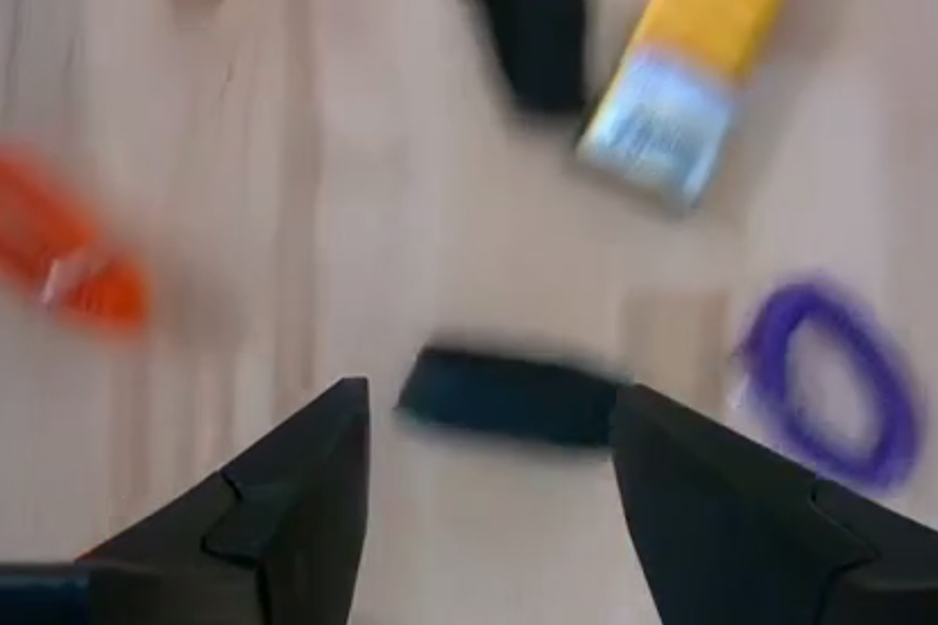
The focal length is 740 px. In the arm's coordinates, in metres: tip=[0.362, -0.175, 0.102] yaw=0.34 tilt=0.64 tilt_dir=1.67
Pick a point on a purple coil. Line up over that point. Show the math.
Purple coil: at (807, 302)
Going straight down, the gripper lands at: (407, 455)
Offset right in the image: about 0.109 m
Offset up in the image: about 0.041 m
Image right, in the arm's axes = (cos(yaw), sin(yaw)) = (cos(0.34), sin(0.34)) = (0.943, 0.333)
Image up, in the arm's axes = (-sin(yaw), cos(yaw)) = (-0.333, 0.943)
Move = offset right * image right + offset up * image up = 0.109 * (0.943, 0.333) + 0.041 * (-0.333, 0.943) = (0.089, 0.075) m
Target = tip + move = (0.362, -0.175) + (0.089, 0.075) = (0.451, -0.100) m
Length of the move = sqrt(0.089^2 + 0.075^2) = 0.116 m
Lined up already (within 0.02 m)? 0.116 >= 0.02, so no
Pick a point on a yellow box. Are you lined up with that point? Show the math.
Yellow box: at (655, 130)
Going straight down, the gripper lands at: (407, 455)
Offset right in the image: about 0.062 m
Offset up in the image: about 0.083 m
Image right, in the arm's axes = (cos(yaw), sin(yaw)) = (cos(0.34), sin(0.34)) = (0.943, 0.333)
Image up, in the arm's axes = (-sin(yaw), cos(yaw)) = (-0.333, 0.943)
Move = offset right * image right + offset up * image up = 0.062 * (0.943, 0.333) + 0.083 * (-0.333, 0.943) = (0.031, 0.099) m
Target = tip + move = (0.362, -0.175) + (0.031, 0.099) = (0.393, -0.076) m
Length of the move = sqrt(0.031^2 + 0.099^2) = 0.104 m
Lined up (within 0.02 m)? 0.104 >= 0.02, so no
